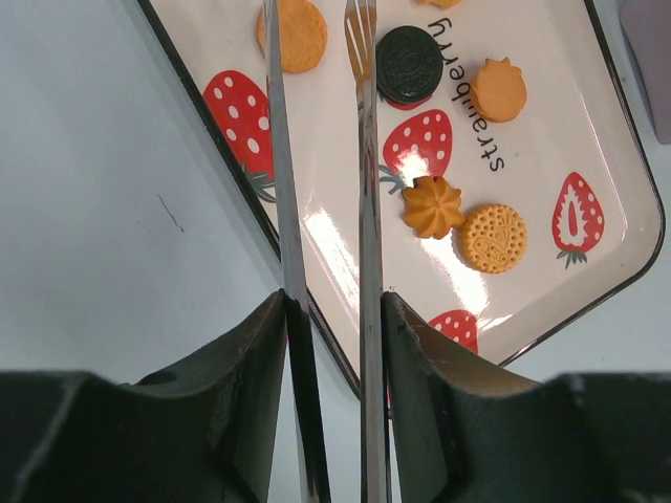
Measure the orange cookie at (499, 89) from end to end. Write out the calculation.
True span ≈ 3.9 cm
Edges: (499, 61), (499, 122)
Span in the image = 122 - 61 = 61 px
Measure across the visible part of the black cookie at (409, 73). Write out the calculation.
True span ≈ 4.6 cm
Edges: (409, 26), (409, 103)
Span in the image = 103 - 26 = 77 px
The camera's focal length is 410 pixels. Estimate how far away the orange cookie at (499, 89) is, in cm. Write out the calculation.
Depth = focal length * true span / span in the image = 410 * 3.9 / 61 = 26.2 cm
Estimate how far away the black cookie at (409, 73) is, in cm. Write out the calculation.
Depth = focal length * true span / span in the image = 410 * 4.6 / 77 = 24.5 cm
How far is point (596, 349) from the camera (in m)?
0.324
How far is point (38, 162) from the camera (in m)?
0.227
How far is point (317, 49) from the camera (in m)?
0.246
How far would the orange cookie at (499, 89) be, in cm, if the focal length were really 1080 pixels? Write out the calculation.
Depth = focal length * true span / span in the image = 1080 * 3.9 / 61 = 69.0 cm
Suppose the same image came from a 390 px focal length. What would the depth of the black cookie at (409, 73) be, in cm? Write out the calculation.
Depth = focal length * true span / span in the image = 390 * 4.6 / 77 = 23.3 cm
